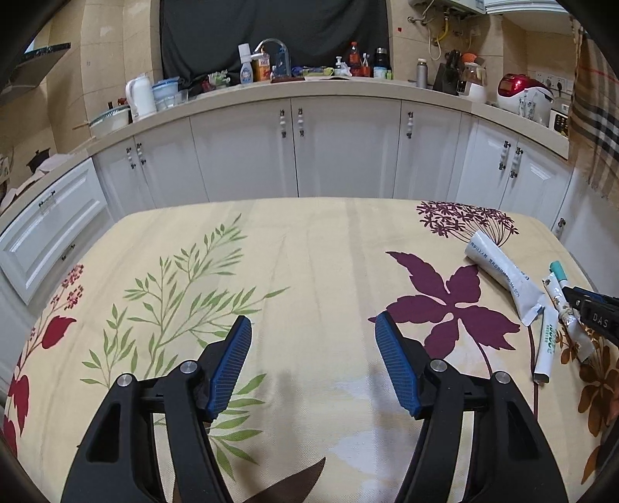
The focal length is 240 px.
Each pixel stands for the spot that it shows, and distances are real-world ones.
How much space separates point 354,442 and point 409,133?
102.9 centimetres

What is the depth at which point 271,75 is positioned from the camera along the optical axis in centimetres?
108.1

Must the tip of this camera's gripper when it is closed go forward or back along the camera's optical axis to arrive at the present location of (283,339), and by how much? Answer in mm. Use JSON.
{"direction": "forward", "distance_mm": 29}

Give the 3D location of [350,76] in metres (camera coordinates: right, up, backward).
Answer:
(0.222, 1.089, -1.087)

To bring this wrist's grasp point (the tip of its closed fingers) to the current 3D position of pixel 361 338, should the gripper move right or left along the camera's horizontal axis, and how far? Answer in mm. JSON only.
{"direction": "right", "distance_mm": 34}

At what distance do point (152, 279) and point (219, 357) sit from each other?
184 millimetres

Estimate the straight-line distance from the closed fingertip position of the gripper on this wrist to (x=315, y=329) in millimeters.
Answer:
37

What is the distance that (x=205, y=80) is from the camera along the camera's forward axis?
3.439 ft

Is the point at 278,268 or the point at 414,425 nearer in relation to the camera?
the point at 414,425

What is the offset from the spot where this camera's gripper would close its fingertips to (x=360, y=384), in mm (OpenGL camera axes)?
(30, -43, -1)

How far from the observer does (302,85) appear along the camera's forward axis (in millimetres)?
699

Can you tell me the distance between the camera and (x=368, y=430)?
108 millimetres

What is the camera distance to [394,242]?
23.4cm

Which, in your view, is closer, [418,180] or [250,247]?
[250,247]

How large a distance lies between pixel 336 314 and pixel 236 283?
0.302 ft

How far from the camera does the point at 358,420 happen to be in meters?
0.11

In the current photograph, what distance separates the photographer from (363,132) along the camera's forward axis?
844 mm

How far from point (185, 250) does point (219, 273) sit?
0.228 ft

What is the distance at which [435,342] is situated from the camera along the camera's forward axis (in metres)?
0.15

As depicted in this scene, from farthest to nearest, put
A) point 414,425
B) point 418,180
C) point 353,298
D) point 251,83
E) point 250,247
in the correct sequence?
point 251,83 > point 418,180 > point 250,247 > point 353,298 > point 414,425

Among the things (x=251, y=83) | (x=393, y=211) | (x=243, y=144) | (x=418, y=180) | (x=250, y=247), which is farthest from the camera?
(x=251, y=83)

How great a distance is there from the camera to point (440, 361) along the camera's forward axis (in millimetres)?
74

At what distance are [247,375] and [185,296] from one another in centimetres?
9.9

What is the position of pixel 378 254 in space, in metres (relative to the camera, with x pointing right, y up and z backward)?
(0.063, 0.006, -0.222)

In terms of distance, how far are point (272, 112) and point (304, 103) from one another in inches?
5.06

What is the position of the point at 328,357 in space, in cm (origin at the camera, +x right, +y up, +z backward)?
(1.0, -6.4, -14.7)

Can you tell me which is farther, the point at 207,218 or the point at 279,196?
the point at 279,196
